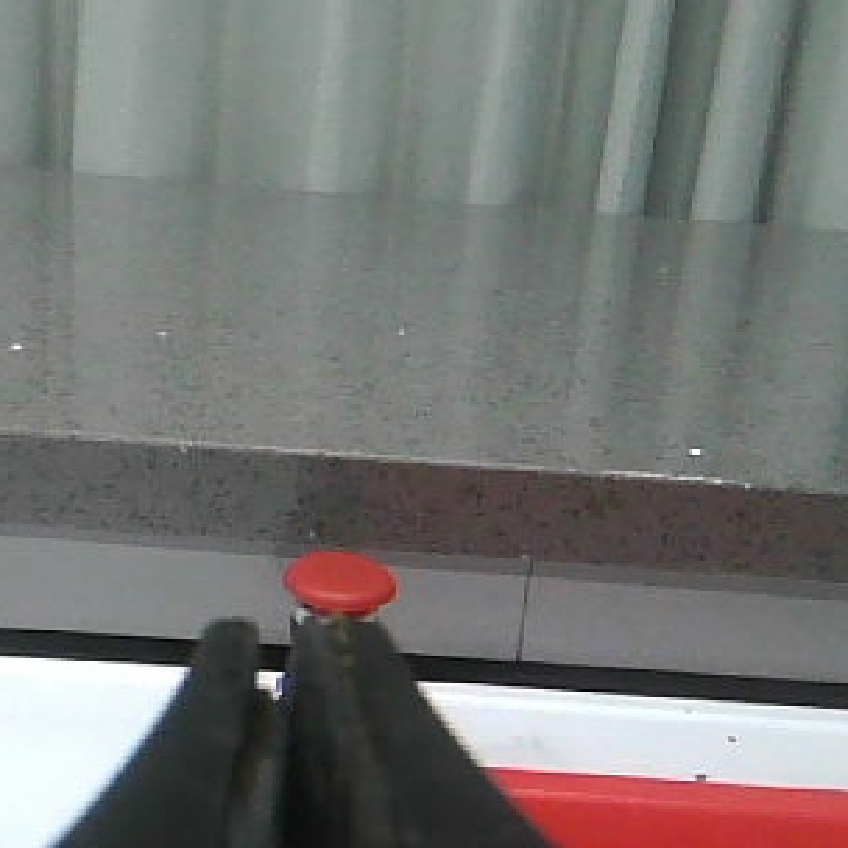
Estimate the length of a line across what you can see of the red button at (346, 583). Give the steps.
True size ≈ 3.7 cm
Opposite edges: (285, 583), (394, 583)
Size in pixels = 394 − 285 = 109 px
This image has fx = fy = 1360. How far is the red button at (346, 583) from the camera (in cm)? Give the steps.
Distance from the camera = focal length × true size ÷ size in pixels = 1360 × 3.7 ÷ 109 = 46.2 cm
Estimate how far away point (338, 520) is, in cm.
53.2
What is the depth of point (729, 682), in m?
0.569
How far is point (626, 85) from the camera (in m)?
1.004
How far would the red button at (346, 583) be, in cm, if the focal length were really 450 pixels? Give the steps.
Distance from the camera = focal length × true size ÷ size in pixels = 450 × 3.7 ÷ 109 = 15.3 cm
